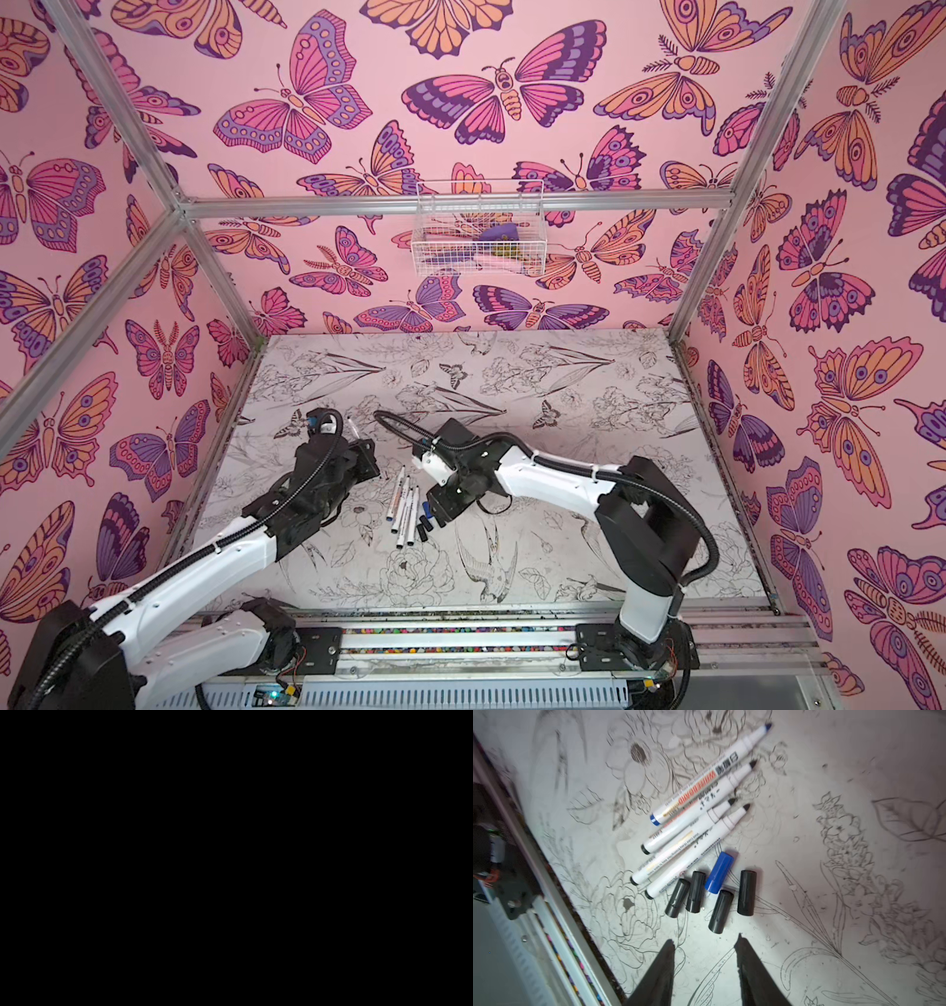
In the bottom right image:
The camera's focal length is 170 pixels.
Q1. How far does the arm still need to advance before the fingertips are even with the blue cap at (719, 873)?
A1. 6.0cm

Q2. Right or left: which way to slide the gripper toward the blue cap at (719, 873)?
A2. right

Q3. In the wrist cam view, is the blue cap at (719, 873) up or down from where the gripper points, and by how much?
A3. 0.9cm up

